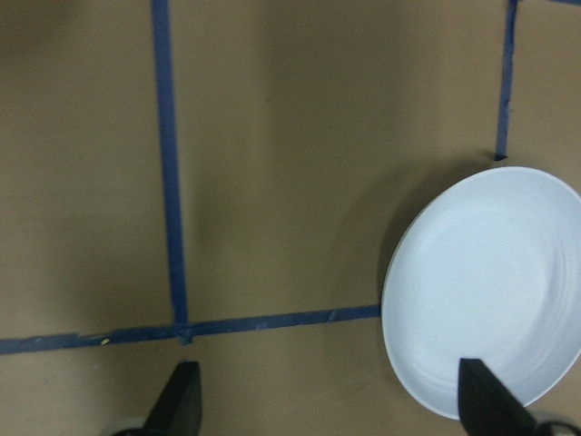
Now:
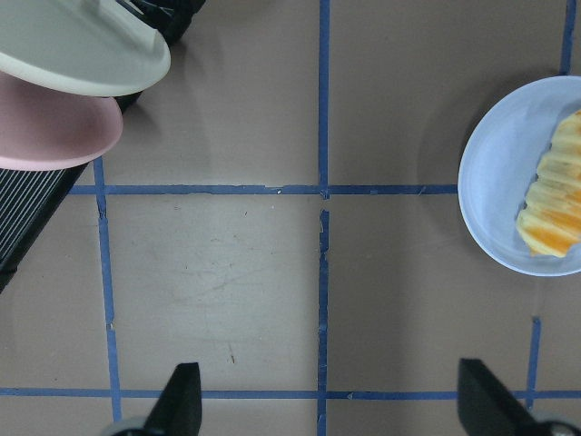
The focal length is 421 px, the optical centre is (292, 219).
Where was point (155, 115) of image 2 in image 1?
out of view
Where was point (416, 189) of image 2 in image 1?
[322, 316]
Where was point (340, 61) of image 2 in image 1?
[203, 131]
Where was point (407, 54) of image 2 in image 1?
[304, 123]
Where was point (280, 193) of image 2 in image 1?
[106, 343]
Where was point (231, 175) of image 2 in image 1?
[14, 322]
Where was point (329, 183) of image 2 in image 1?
[191, 320]
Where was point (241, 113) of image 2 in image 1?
[26, 216]
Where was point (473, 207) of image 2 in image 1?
[397, 336]
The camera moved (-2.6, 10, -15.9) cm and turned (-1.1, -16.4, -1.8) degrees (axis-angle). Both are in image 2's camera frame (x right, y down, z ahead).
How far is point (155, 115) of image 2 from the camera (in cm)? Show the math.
Same point in image 1: out of view, so can't triangulate
Depth ~ 44.0 cm
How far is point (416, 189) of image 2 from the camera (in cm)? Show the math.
Same point in image 1: (322, 316)
Lens distortion: small
Corrected for the turn = (322, 316) rotated by (1.1, 16.4, 1.8) degrees = (446, 316)
Disparity in y = 316 - 189 = 127 px
Pixels from centre = 316 - 219 = 97 px
Depth = (focal length * move down - pixels from centre * move ahead) / disparity = (421 * 10 - 97 * (-15.9)) / 127 = (4210 - (-1542.3)) / 127 = 5752.3 / 127 = 45.3 cm
